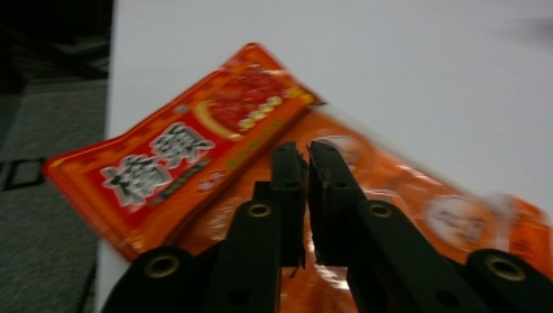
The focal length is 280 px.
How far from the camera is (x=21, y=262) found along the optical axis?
2.487 feet

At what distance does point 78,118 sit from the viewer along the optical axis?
104.9cm

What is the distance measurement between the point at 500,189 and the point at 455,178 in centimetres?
3.4

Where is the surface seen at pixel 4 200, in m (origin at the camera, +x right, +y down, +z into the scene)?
(-0.821, 0.131, 0.849)

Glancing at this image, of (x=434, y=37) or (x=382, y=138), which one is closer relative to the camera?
(x=382, y=138)

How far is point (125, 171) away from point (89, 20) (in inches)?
52.16

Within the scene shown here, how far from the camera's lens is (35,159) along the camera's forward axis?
0.932m

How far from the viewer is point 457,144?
238 millimetres

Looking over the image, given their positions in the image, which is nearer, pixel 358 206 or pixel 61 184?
pixel 358 206

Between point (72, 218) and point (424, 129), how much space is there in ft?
3.188

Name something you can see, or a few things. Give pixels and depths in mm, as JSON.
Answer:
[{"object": "orange multipack", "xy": [419, 210], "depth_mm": 181}]

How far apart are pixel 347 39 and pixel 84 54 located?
4.188ft

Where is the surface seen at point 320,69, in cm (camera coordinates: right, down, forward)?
(4.4, -8.7, 28.4)

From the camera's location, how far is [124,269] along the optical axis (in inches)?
5.85

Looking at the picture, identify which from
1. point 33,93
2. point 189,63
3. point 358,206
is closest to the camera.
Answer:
point 358,206

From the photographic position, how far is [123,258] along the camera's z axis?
0.494 ft

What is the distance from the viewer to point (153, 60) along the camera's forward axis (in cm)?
26.4

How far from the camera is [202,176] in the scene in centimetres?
17.8
